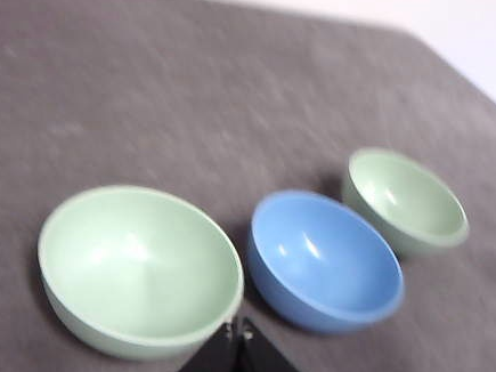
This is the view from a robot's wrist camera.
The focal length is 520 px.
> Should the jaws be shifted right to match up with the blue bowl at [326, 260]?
yes
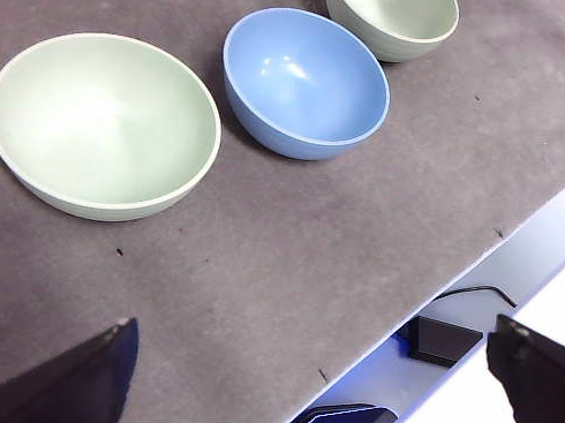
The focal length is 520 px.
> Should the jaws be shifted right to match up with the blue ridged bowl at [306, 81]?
no
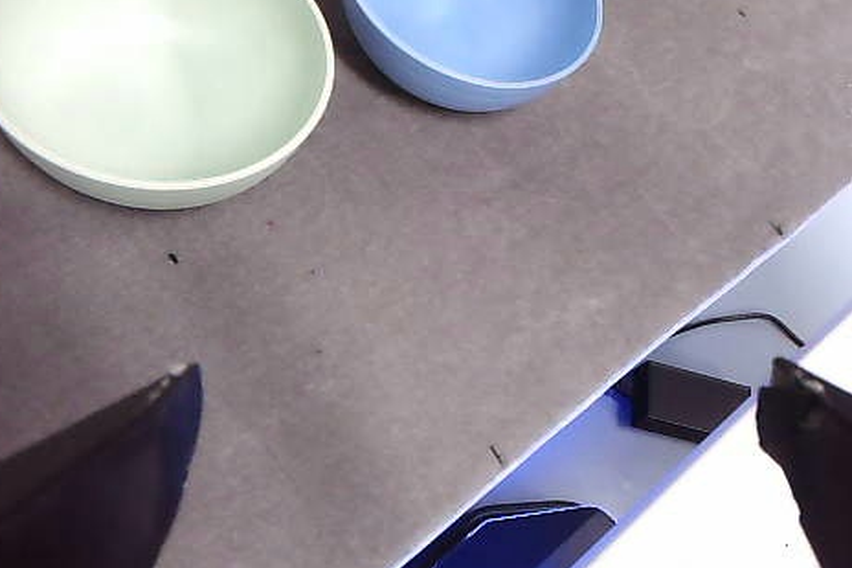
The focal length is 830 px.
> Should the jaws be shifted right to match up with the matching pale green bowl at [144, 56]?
no
